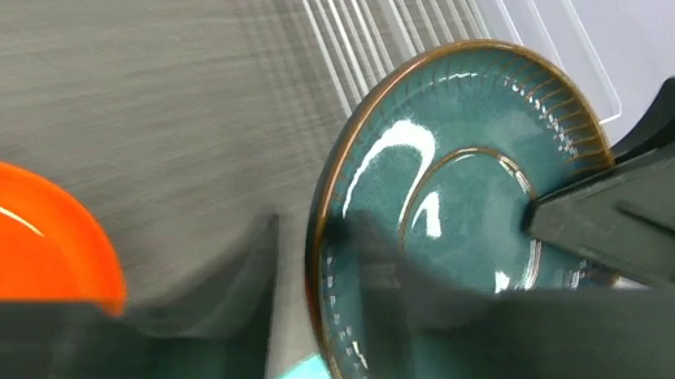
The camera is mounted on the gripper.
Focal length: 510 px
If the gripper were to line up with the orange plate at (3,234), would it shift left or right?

Left

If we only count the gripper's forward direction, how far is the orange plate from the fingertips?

0.051 metres

